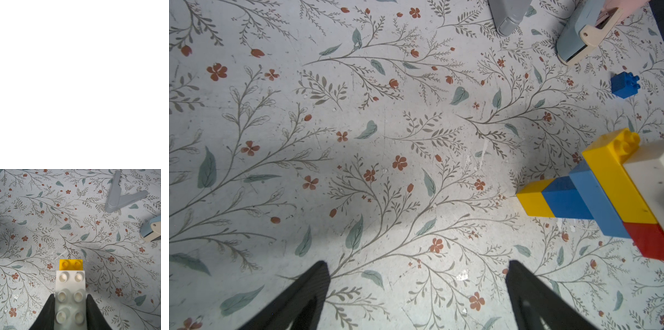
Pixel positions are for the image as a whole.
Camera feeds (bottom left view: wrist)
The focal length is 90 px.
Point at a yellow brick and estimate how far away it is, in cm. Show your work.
Location: (70, 264)
Edges: (59, 264), (82, 264)
Size in the image = 82 - 59 = 23 px
Real size ≈ 2.7 cm
Depth = focal length × real size / size in the image = 90 × 2.7 / 23 = 10.6 cm
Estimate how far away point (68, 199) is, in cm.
29.6
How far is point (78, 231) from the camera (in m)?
0.264
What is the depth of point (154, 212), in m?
0.283
